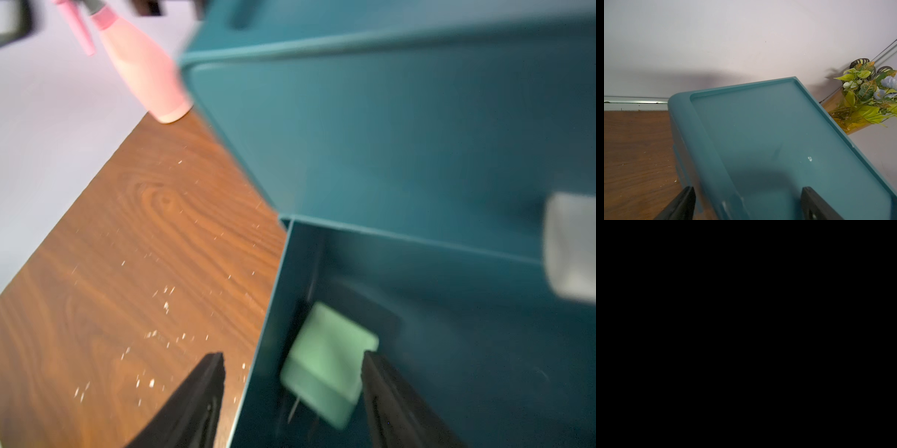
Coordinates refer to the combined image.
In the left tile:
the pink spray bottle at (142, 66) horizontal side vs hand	left
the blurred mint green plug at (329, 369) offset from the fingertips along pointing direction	0.024 meters
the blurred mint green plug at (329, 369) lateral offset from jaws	right: 0.021 meters
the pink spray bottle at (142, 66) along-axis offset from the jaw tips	0.373 meters
